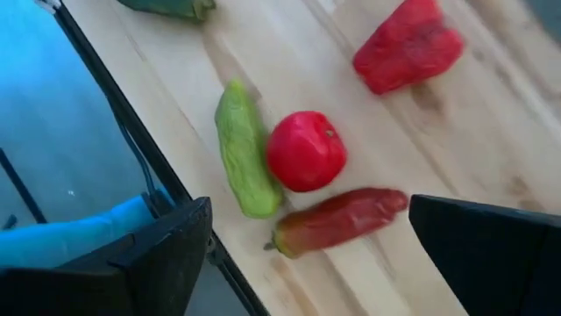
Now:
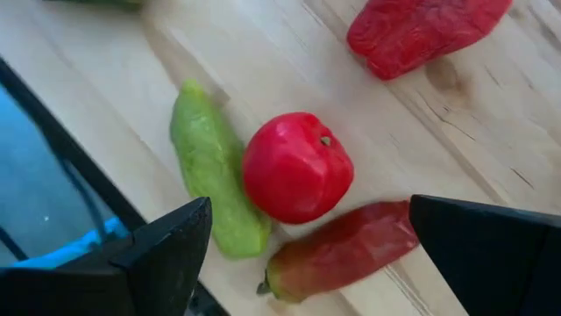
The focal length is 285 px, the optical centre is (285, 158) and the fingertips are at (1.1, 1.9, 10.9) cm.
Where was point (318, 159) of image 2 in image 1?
[322, 144]
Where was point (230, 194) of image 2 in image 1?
[254, 166]
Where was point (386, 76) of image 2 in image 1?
[377, 92]
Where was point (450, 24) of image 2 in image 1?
[421, 59]
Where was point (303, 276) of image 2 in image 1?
[302, 236]
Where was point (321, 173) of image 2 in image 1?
[322, 153]
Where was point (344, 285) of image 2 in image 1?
[332, 245]
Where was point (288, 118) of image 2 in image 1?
[304, 114]
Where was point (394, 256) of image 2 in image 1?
[371, 228]
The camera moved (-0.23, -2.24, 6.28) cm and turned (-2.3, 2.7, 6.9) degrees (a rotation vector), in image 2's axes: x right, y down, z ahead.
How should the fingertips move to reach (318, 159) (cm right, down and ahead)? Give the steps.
Same point in image 1: (322, 144)
Lens distortion: small
With the camera's turn undone = (322, 144) rotated by (2.3, -2.7, -6.9) degrees = (306, 129)
Disparity in y = 129 - 159 = -30 px
Pixels from centre = 129 - 158 = -29 px
Depth = (focal length · move down - pixels from centre · move ahead) / disparity = (285 · (-2.24) - (-29) · 6.28) / (-30) = (-638.4 - (-182.12)) / (-30) = -456.28 / (-30) = 15.2 cm
Right of the camera = (x - centre x) · depth / focal length = (318 - 285) · 15.2 / 285 = 1.8 cm
Down from the camera = (y - centre y) · depth / focal length = (159 - 158) · 15.2 / 285 = 0.1 cm
From the fingertips = (right, down, depth) - fingertips = (1.8, 0.1, 15.2) - (1.1, 1.9, 10.9) = (0.7, -1.8, 4.3) cm
Between the fingers? no
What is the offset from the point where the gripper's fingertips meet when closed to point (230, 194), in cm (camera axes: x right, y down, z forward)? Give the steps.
Same point in image 1: (254, 166)
Lens distortion: small
With the camera's turn undone = (254, 166) rotated by (2.3, -2.7, -6.9) degrees = (241, 159)
Disparity in y = 159 - 194 = -35 px
Pixels from centre = 159 - 158 = 1 px
Depth = (focal length · move down - pixels from centre · move ahead) / disparity = (285 · (-2.24) - 1 · 6.28) / (-35) = (-638.4 - 6.28) / (-35) = -644.68 / (-35) = 18.4 cm
Right of the camera = (x - centre x) · depth / focal length = (230 - 285) · 18.4 / 285 = -3.6 cm
Down from the camera = (y - centre y) · depth / focal length = (194 - 158) · 18.4 / 285 = 2.3 cm
From the fingertips = (right, down, depth) - fingertips = (-3.6, 2.3, 18.4) - (1.1, 1.9, 10.9) = (-4.7, 0.4, 7.5) cm
Between the fingers? no
